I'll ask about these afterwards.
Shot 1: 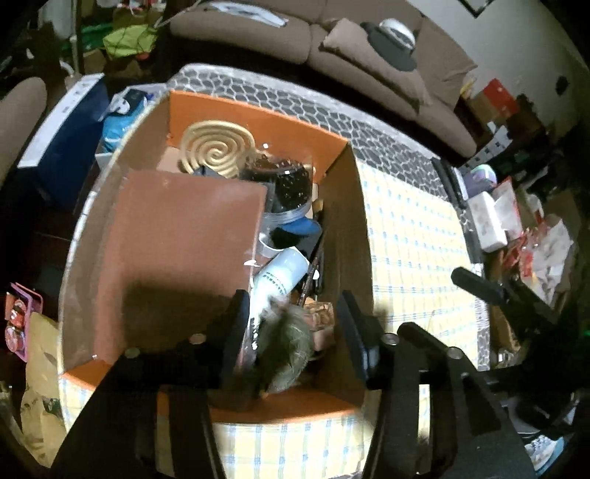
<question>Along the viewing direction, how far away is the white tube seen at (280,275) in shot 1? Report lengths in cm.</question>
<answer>Its depth is about 20.7 centimeters.</answer>
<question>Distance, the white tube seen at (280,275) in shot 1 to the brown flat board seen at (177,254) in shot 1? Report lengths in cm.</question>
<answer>Estimated: 9.4 centimeters.</answer>
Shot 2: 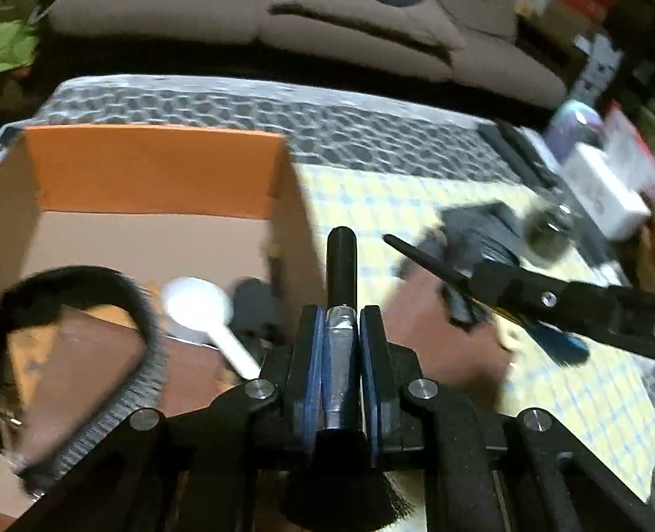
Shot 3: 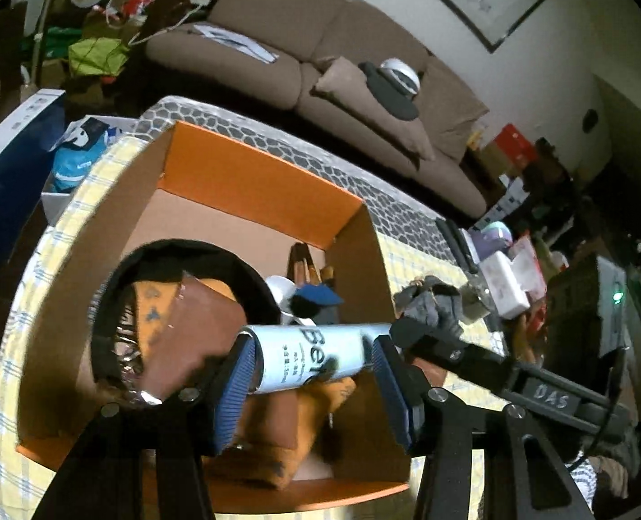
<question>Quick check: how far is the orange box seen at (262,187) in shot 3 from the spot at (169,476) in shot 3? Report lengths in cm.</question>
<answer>Estimated: 29.0 centimeters.</answer>
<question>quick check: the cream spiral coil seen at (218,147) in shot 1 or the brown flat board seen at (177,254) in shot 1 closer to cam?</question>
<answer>The brown flat board is closer.</answer>
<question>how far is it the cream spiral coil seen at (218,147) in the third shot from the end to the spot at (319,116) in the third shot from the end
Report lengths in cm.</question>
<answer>Just about 27.9 centimeters.</answer>
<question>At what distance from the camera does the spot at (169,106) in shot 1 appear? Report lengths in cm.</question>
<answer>Depth: 21.2 centimeters.</answer>
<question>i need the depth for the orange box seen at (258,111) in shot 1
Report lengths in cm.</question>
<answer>Approximately 23.2 centimeters.</answer>
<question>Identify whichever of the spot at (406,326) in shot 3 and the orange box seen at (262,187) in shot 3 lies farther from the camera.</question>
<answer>That's the orange box seen at (262,187) in shot 3.</answer>
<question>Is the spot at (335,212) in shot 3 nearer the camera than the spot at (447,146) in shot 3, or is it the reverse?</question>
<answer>The spot at (335,212) in shot 3 sits closer.</answer>
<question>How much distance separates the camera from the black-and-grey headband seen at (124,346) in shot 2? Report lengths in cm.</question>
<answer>It's about 21.4 centimeters away.</answer>
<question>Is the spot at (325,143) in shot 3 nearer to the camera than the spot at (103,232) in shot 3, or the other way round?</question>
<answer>Closer: the spot at (103,232) in shot 3</answer>
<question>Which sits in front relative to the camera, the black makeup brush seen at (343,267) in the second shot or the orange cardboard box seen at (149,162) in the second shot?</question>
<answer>The black makeup brush, by the look of it.</answer>
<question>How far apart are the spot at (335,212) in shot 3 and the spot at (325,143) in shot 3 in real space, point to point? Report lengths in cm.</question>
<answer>Somewhere around 80.5 centimeters.</answer>
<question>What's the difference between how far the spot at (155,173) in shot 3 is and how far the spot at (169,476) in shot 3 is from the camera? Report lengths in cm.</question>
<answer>My estimate is 19.9 centimeters.</answer>
